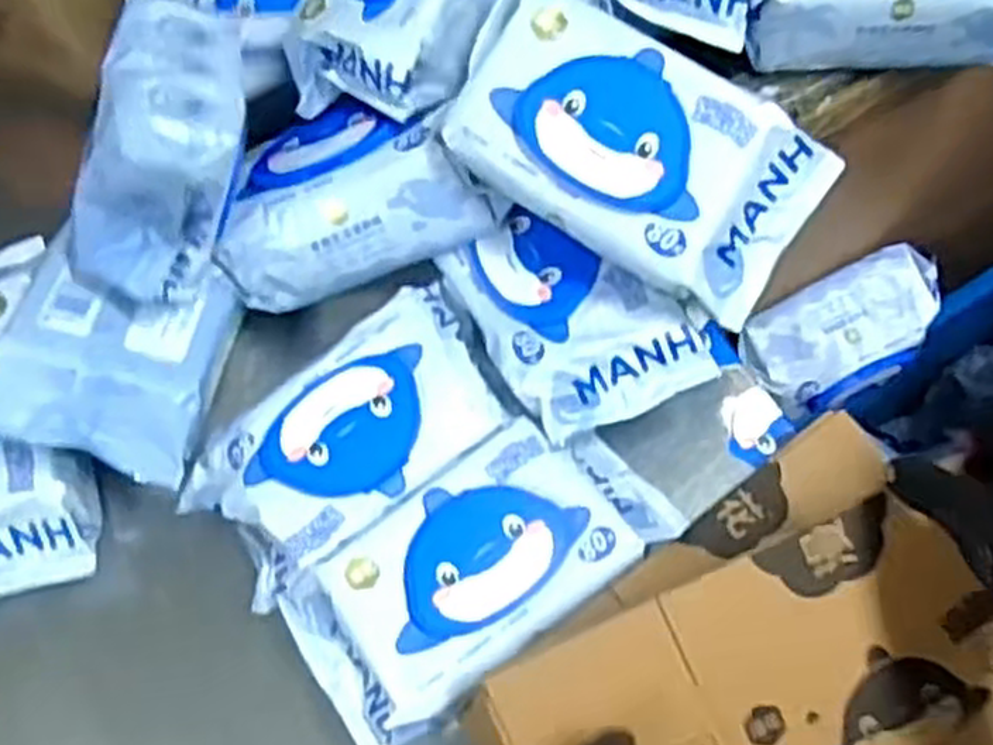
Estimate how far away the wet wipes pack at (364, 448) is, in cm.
61.1
